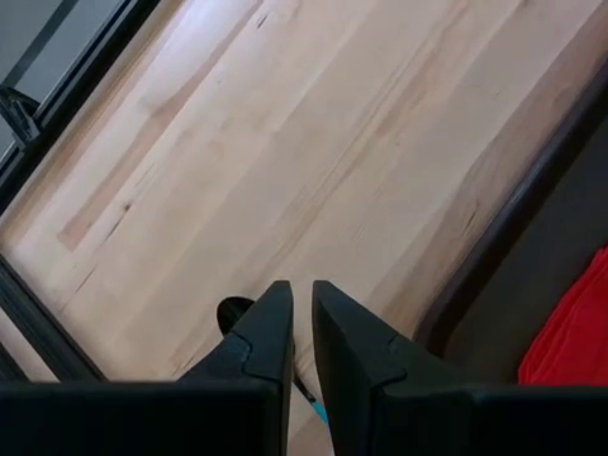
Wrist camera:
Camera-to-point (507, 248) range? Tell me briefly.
Looks like 0.278 meters.

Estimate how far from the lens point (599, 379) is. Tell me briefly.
The depth is 0.249 meters.

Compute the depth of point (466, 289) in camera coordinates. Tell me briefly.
The depth is 0.277 meters.

